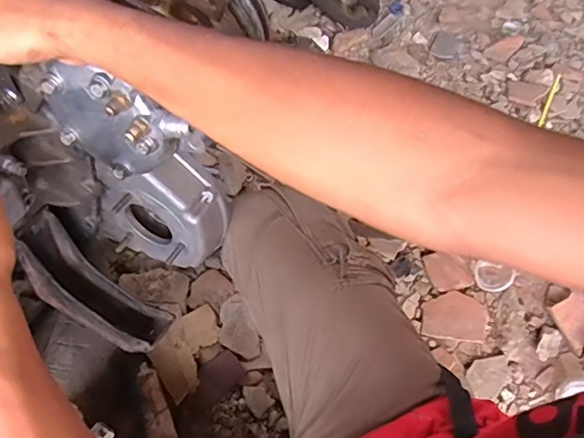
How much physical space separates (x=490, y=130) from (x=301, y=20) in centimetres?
107.9

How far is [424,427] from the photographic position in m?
0.46

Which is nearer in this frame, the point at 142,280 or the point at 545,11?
the point at 142,280

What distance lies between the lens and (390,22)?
4.119 ft

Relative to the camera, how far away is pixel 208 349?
2.642ft

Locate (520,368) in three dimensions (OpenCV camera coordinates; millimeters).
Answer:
(375, 245, 828)

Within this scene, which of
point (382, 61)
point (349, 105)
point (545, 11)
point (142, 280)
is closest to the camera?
point (349, 105)

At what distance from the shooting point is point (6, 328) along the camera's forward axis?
10.86 inches

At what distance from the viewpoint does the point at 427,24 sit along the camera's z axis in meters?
1.24

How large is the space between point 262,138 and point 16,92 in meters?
0.32

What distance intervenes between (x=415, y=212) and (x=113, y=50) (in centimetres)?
20.2

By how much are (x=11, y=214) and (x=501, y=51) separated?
1.12 m

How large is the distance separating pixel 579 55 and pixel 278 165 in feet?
3.91

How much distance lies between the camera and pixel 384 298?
570 millimetres

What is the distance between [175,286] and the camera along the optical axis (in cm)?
85.4

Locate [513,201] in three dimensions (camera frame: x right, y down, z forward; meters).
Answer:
(0.101, -0.008, 0.231)

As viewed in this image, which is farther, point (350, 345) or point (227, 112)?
point (350, 345)

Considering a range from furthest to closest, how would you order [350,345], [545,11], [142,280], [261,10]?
1. [545,11]
2. [142,280]
3. [350,345]
4. [261,10]

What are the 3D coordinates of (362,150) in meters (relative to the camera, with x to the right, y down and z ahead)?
(0.036, -0.035, 0.258)

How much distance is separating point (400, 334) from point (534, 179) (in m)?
0.36

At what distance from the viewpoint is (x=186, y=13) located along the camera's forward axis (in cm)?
43.3

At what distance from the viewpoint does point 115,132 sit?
41.3 cm

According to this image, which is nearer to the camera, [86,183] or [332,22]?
[86,183]
